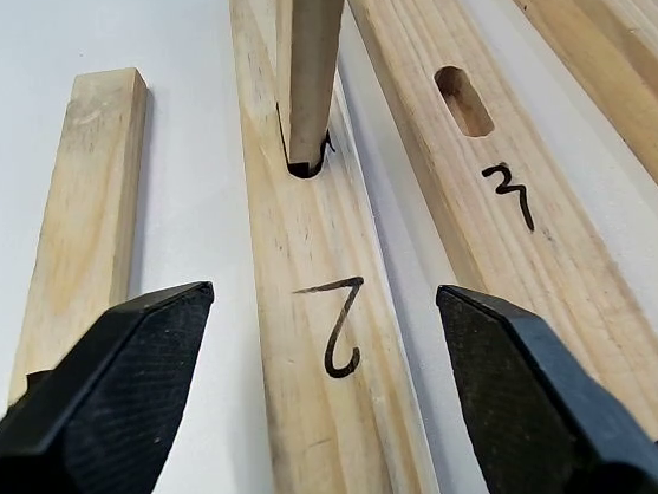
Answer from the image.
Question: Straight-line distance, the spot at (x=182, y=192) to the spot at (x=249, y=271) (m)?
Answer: 0.045

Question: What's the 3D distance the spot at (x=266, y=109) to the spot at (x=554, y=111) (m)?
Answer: 0.132

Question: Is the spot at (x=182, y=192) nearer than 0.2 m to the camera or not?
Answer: yes

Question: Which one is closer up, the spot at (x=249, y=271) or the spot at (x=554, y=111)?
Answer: spot at (x=249, y=271)

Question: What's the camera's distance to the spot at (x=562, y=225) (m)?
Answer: 0.123

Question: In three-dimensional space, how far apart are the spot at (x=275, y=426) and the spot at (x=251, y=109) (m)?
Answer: 0.110

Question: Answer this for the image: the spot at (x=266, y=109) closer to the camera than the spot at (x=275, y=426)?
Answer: no

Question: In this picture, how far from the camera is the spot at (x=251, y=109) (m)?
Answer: 0.139

